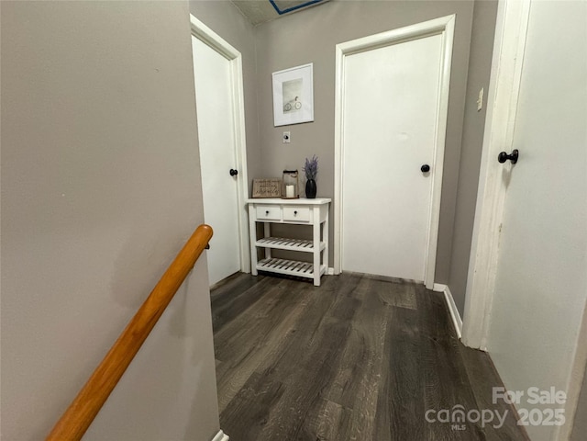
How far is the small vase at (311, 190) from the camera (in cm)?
205.2
